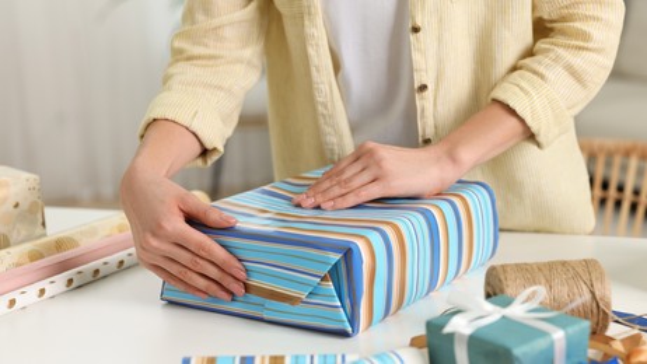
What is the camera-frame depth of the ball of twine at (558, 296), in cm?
83.4
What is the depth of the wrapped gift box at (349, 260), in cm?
93.3
